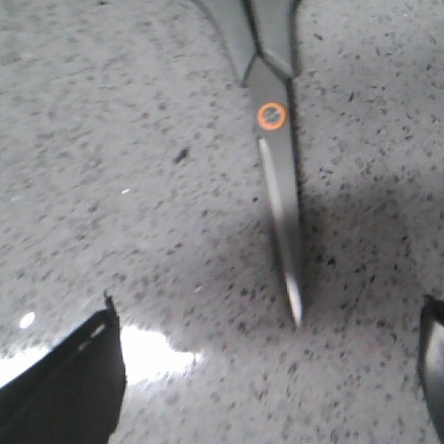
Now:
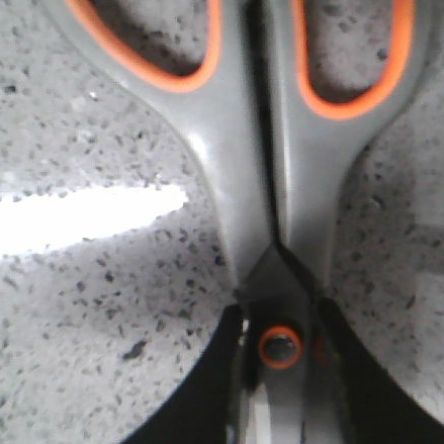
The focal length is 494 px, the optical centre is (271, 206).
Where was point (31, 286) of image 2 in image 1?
[115, 118]
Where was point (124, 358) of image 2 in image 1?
[176, 161]
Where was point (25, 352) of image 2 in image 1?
[112, 164]
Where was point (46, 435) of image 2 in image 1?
[127, 224]
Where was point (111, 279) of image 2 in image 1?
[164, 108]
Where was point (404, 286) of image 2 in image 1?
[347, 89]
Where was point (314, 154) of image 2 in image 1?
[274, 1]
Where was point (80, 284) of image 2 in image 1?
[145, 113]
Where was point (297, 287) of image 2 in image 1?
[276, 76]
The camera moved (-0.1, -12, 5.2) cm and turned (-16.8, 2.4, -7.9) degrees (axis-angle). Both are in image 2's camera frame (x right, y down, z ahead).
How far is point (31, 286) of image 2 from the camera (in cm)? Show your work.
Same point in image 1: (115, 118)
Lens distortion: small
Corrected for the turn = (115, 118) rotated by (16.8, -2.4, 7.9) degrees = (99, -73)
Shift in y = -73 − 286 = -359 px
Pixels from centre = -73 − 206 = -279 px
Depth = (focal length × move down − pixels from centre × move ahead) / shift = (494 × (-12) − (-279) × 5.2) / (-359) = (-5928 − (-1450.8)) / (-359) = -4477.2 / (-359) = 12.5 cm
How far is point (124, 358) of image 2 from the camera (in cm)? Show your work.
Same point in image 1: (176, 161)
Lens distortion: small
Corrected for the turn = (176, 161) rotated by (16.8, -2.4, 7.9) degrees = (164, -10)
Shift in y = -10 − 358 = -368 px
Pixels from centre = -10 − 206 = -216 px
Depth = (focal length × move down − pixels from centre × move ahead) / shift = (494 × (-12) − (-216) × 5.2) / (-368) = (-5928 − (-1123.2)) / (-368) = -4804.8 / (-368) = 13.1 cm
